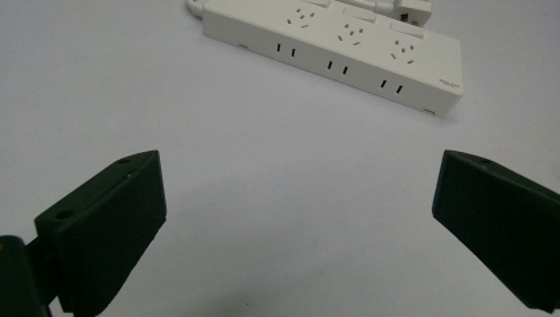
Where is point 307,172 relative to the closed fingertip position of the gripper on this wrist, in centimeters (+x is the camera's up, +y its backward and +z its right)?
(-0.6, -6.4, 0.7)

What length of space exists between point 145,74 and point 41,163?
0.090 metres

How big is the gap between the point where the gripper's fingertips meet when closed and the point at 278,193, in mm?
57

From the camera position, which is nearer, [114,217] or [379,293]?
[114,217]

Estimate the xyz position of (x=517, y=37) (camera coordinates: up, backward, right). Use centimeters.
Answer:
(14.1, -33.1, 27.6)

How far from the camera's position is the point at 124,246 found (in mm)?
71

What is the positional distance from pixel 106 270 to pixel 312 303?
0.096 m

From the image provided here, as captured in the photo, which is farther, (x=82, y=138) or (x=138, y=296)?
(x=82, y=138)

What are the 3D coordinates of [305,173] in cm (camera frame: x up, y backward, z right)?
(-0.9, -17.5, 1.6)

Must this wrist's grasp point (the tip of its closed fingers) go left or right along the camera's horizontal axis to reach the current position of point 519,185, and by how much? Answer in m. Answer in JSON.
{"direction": "right", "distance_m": 0.048}

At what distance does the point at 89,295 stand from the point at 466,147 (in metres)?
0.233

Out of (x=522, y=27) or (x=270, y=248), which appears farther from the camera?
(x=522, y=27)

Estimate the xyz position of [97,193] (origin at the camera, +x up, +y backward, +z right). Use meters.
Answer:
(-0.008, -0.066, -0.042)

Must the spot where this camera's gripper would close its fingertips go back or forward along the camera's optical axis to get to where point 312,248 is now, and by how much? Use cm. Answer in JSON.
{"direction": "forward", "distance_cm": 3.6}

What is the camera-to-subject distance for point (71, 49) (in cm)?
21.5

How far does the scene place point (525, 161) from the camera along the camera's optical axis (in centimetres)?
20.6

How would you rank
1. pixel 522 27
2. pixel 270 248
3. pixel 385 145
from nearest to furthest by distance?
pixel 270 248
pixel 385 145
pixel 522 27

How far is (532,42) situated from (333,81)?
0.275 meters

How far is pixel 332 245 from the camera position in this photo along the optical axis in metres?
0.150

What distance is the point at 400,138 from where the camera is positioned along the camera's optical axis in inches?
8.05

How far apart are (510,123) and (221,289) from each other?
0.252m

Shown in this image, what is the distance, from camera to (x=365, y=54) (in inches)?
8.64

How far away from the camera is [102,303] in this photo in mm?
63

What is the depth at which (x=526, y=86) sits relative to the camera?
0.268 metres

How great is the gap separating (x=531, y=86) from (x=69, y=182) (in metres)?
0.379

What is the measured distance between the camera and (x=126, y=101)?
0.627 feet

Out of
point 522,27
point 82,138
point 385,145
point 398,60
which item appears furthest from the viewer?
point 522,27
